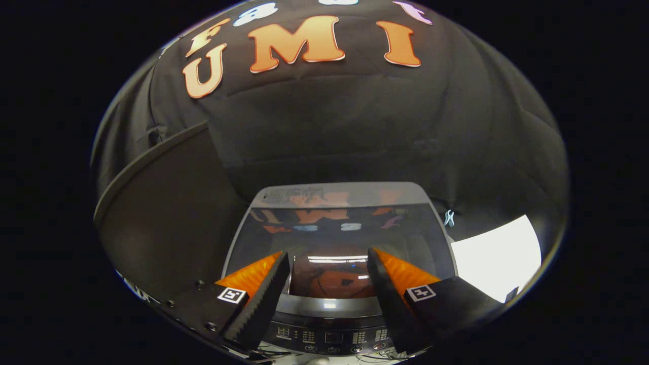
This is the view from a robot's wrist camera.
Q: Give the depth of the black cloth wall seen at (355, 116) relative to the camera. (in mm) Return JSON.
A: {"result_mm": 630}
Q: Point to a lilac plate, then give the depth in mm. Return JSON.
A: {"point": null, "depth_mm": null}
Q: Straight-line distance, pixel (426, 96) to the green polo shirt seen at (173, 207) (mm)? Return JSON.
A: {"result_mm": null}
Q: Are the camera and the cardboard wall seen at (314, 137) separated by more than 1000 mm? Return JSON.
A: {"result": null}
